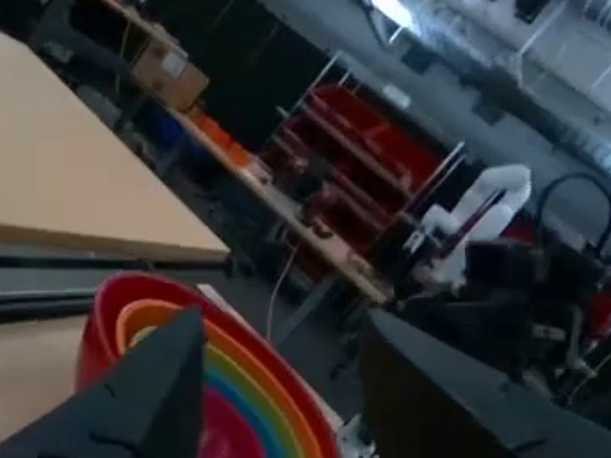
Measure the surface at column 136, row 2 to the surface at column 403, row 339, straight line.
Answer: They're about 13 feet apart.
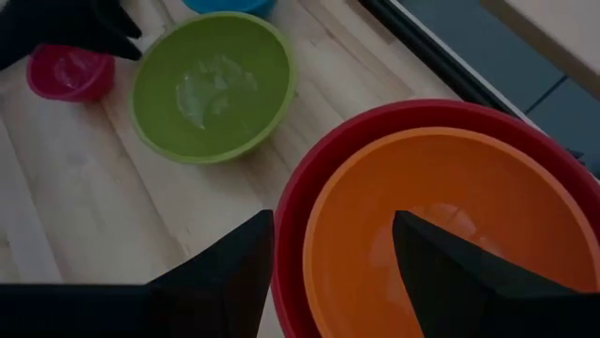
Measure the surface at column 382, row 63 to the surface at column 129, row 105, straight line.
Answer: They're about 1 foot apart.
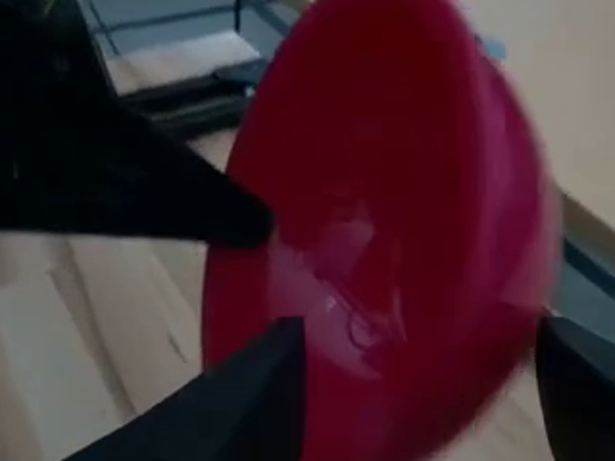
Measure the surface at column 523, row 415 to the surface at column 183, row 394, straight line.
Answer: They're about 1 foot apart.
